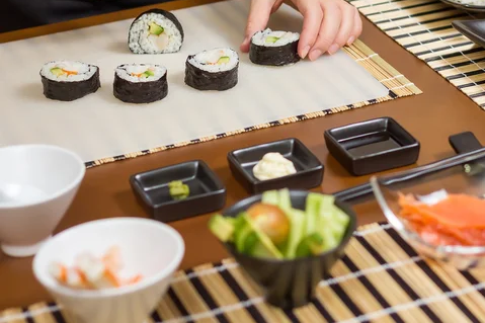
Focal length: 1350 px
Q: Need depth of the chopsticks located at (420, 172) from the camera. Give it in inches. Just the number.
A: 45.4
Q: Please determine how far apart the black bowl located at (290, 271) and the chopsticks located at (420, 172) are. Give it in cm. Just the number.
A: 19.5
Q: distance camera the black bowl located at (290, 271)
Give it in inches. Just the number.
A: 39.6
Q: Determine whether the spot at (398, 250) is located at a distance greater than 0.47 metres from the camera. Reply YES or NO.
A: YES
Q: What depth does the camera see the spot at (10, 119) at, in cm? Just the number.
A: 133.0
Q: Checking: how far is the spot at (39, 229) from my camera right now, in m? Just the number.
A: 1.086
